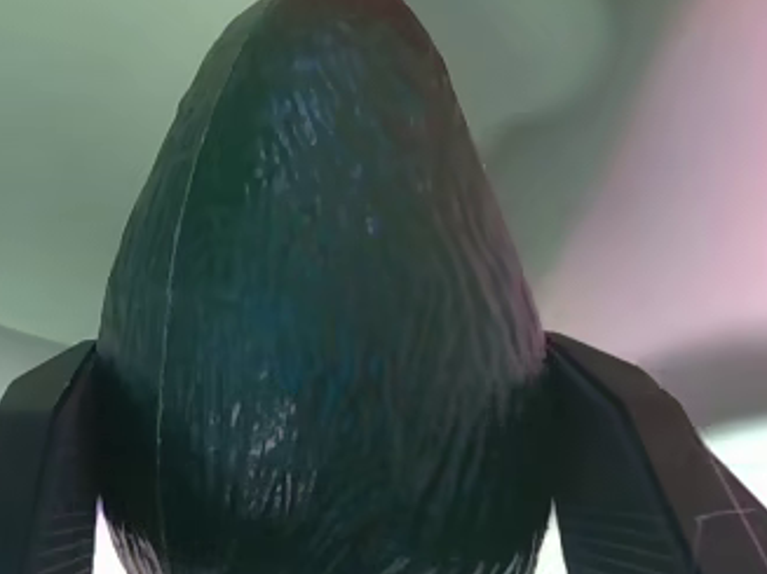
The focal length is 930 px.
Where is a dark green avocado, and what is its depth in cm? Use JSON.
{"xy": [320, 371], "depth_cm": 10.4}
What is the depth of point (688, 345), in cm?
19.7
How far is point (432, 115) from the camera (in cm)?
11.3
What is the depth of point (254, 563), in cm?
10.9
